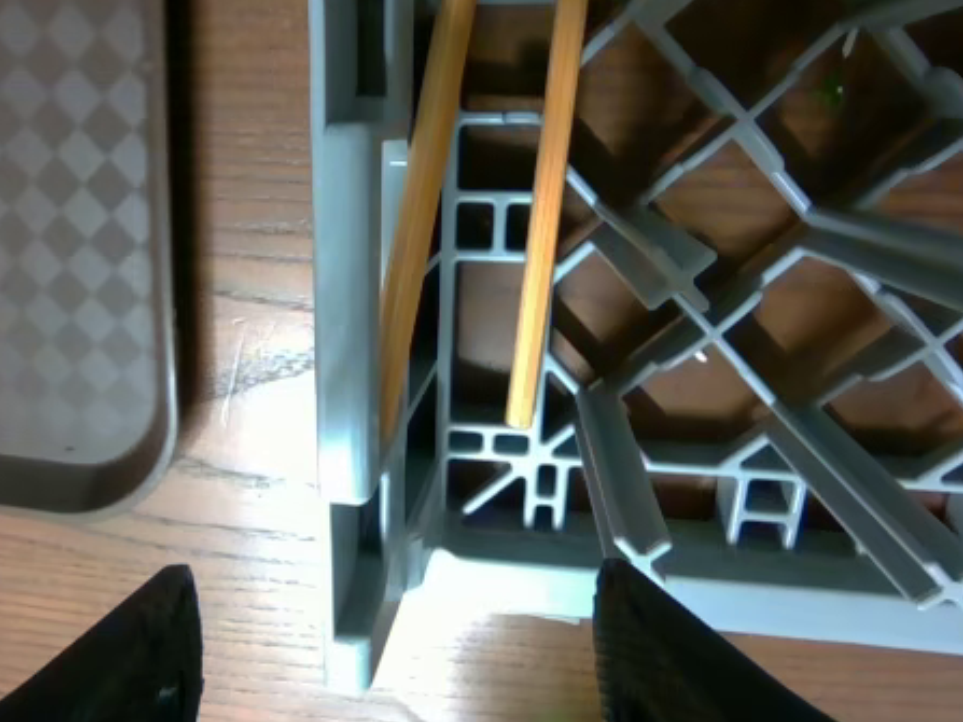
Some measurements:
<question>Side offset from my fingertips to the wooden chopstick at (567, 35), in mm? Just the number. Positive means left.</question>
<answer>-40</answer>
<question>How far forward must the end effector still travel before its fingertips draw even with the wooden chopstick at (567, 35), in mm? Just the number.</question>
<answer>114</answer>
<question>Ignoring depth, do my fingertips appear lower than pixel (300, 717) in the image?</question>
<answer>no</answer>
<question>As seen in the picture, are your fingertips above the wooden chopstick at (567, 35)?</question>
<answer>no</answer>
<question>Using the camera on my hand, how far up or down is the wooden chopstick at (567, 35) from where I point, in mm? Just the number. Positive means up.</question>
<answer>+74</answer>
